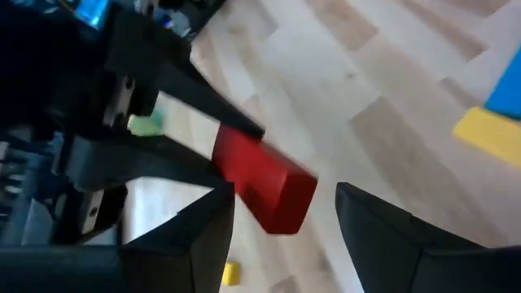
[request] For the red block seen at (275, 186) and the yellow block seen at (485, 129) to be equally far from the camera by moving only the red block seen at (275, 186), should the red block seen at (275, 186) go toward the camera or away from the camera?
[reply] Away from the camera
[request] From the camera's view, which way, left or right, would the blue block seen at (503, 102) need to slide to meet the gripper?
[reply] Left
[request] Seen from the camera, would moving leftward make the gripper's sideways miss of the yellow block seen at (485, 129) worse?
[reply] Yes
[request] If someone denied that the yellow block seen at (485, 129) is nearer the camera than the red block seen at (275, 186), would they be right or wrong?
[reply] Right
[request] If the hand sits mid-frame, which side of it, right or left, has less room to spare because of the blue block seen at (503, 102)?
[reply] Right
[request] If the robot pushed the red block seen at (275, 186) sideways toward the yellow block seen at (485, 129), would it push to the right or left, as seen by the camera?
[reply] Right
